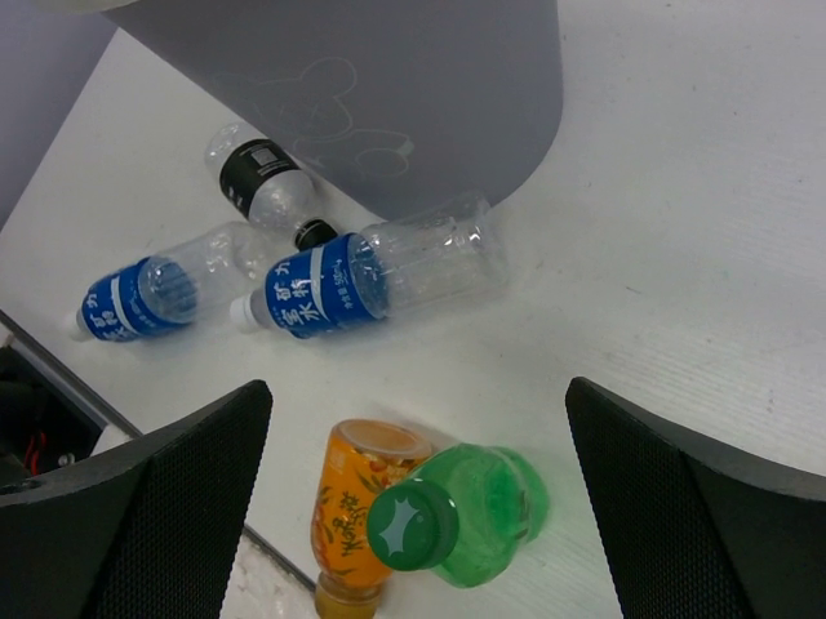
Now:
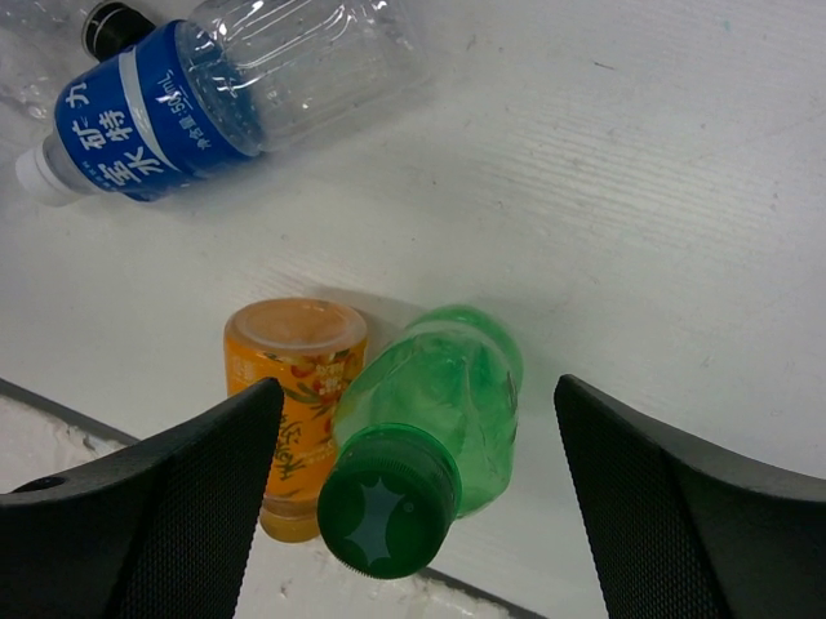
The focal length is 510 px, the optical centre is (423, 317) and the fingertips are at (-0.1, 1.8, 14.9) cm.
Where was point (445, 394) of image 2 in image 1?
[465, 478]
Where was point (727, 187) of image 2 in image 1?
[729, 389]
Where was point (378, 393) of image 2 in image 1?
[421, 470]
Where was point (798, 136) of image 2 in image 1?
[787, 357]
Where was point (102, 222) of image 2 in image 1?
[266, 349]
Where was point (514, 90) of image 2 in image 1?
[566, 299]
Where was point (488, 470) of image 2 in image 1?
[487, 537]
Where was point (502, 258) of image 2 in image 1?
[545, 418]
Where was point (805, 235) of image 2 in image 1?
[799, 437]
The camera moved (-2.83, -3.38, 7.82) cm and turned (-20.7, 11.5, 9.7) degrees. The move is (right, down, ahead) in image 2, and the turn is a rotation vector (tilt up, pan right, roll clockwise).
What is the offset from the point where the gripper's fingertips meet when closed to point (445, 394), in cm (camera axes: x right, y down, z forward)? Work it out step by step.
Same point in image 1: (465, 478)
Lens distortion: small
With the camera's turn undone = (465, 478) rotated by (20.7, -11.5, -9.7) degrees = (372, 289)
Disparity in y = 289 − 394 = -105 px
Pixels from centre = 289 − 317 = -28 px
Depth = (focal length × move down − pixels from centre × move ahead) ÷ disparity = (510 × (-3.38) − (-28) × 7.82) ÷ (-105) = (-1723.8 − (-218.96)) ÷ (-105) = -1504.84 ÷ (-105) = 14.3 cm
Right of the camera = (x − centre x) × depth ÷ focal length = (445 − 423) × 14.3 ÷ 510 = 0.6 cm
Down from the camera = (y − centre y) × depth ÷ focal length = (394 − 317) × 14.3 ÷ 510 = 2.2 cm
From the fingertips = (right, down, depth) − fingertips = (0.6, 2.2, 14.3) − (-0.1, 1.8, 14.9) = (0.7, 0.4, -0.6) cm
Between the fingers? yes
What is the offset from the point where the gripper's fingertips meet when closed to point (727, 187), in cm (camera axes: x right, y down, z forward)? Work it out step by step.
Same point in image 1: (729, 389)
Lens distortion: small
With the camera's turn undone = (729, 389) rotated by (20.7, -11.5, -9.7) degrees = (602, 163)
Disparity in x = 602 − 727 = -125 px
Pixels from centre = 602 − 423 = 179 px
Depth = (focal length × move right − pixels from centre × move ahead) ÷ disparity = (510 × (-2.83) − 179 × 7.82) ÷ (-125) = (-1443.3 − 1399.78) ÷ (-125) = -2843.08 ÷ (-125) = 22.7 cm
Right of the camera ≈ 13.7 cm
Down from the camera ≈ -5.9 cm
From the fingertips = (right, down, depth) − fingertips = (13.7, -5.9, 22.7) − (-0.1, 1.8, 14.9) = (13.8, -7.7, 7.8) cm
Between the fingers? no
